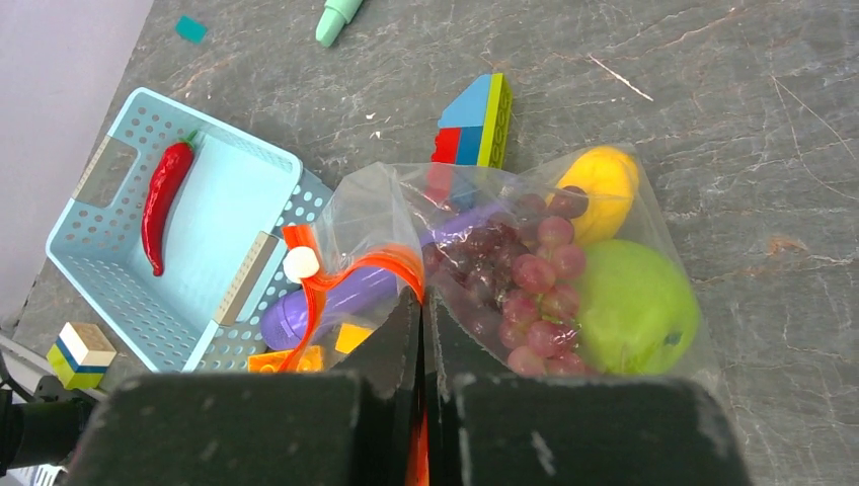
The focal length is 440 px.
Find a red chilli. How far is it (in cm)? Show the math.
Position in the image: (161, 197)
Edges: (147, 259), (180, 141)
Size in the image = sqrt((180 - 147)**2 + (259 - 141)**2) = 123 px
True size ~ 14.4 cm
Depth = focal length * true size / size in the image = 440 * 14.4 / 123 = 51.5 cm
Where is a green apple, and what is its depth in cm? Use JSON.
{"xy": [633, 305], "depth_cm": 23.4}
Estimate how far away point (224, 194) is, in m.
0.497
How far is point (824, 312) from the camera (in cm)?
25.4
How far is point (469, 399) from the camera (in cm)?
3.4
